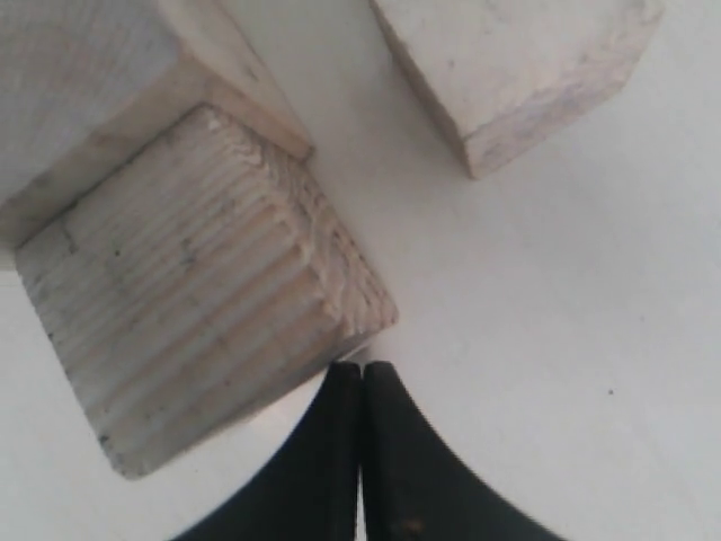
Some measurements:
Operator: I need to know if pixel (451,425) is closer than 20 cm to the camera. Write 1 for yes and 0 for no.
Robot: 1
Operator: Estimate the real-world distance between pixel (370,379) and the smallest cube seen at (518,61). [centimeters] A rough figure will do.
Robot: 6 cm
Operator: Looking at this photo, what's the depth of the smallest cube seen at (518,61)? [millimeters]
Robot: 90 mm
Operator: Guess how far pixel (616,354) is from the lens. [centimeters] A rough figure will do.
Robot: 12 cm
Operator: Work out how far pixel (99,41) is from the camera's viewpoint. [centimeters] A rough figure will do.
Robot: 9 cm
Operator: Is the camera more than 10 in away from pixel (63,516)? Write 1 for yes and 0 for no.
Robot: 0
